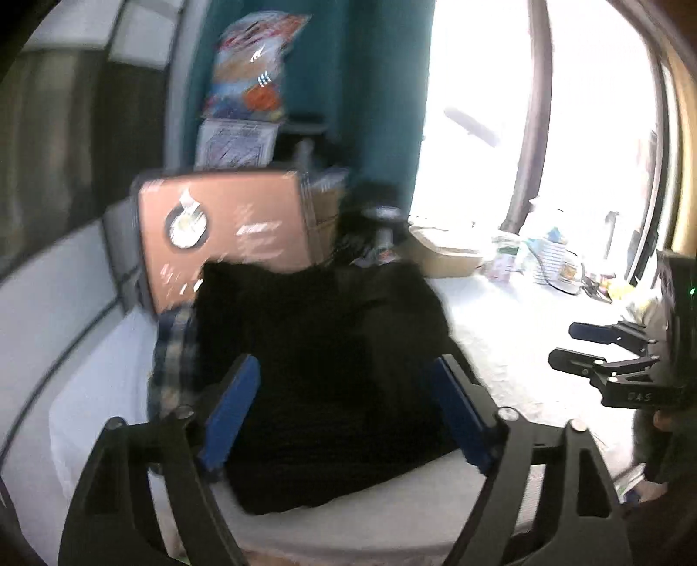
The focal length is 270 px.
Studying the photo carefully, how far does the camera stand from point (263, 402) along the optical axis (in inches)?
5.87

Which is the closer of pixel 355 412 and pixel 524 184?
pixel 355 412

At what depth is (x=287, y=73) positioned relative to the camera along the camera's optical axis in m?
0.440

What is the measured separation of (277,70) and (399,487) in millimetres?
628

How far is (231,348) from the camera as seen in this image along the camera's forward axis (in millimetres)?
170

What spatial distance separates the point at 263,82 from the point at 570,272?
837 mm

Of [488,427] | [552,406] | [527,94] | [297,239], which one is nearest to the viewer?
[488,427]

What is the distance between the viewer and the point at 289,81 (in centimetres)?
44.9

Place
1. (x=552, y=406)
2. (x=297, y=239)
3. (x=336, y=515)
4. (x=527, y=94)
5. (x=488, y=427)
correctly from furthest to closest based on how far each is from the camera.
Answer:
(x=527, y=94) → (x=297, y=239) → (x=552, y=406) → (x=336, y=515) → (x=488, y=427)

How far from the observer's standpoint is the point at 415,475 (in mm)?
166

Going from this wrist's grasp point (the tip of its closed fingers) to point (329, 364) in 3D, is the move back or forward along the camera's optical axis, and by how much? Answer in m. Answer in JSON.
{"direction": "forward", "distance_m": 0.046}

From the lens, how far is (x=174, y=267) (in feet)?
0.836

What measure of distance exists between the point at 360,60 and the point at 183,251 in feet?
1.547

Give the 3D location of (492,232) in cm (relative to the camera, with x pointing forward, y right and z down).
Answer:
(50.4, 31.2, -11.8)

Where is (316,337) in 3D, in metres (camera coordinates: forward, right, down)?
(0.188, -0.021, 0.036)

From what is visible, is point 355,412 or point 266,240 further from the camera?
point 266,240

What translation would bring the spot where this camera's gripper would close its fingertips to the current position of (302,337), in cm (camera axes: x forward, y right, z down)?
(5.7, -3.1, 0.1)

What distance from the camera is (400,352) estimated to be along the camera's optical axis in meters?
0.189

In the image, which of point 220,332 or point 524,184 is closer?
point 220,332

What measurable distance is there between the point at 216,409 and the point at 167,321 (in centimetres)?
18.9

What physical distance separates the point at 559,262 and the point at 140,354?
828mm

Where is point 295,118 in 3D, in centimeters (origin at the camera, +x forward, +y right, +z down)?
(47.8, -10.7, -35.8)

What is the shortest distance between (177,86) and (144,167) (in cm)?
15.8

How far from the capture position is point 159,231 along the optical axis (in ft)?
0.791

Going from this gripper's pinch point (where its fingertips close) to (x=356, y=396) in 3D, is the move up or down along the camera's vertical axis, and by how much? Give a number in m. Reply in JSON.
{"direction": "down", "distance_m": 0.036}

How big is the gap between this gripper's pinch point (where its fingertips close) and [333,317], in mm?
74

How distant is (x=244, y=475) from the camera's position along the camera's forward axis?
4.96 inches
